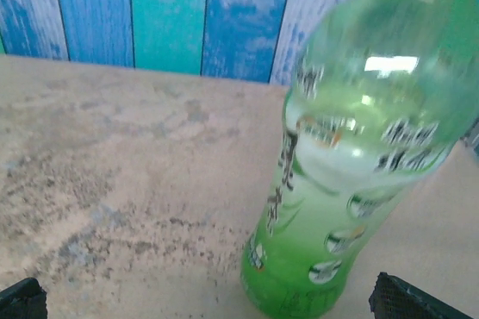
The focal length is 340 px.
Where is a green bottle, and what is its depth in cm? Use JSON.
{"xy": [351, 165], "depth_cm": 12.3}
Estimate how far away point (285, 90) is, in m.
0.44
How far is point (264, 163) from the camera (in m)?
0.34
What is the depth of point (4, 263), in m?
0.24
